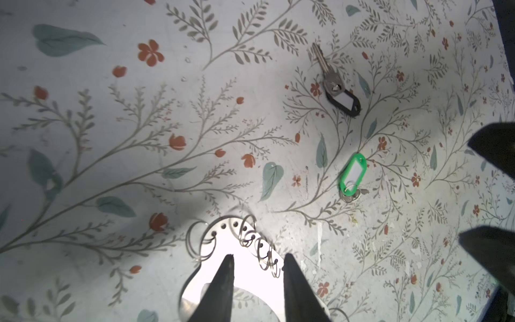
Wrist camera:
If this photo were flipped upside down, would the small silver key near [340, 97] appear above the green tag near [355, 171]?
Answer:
no
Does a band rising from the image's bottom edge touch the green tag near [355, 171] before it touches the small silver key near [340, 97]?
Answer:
yes
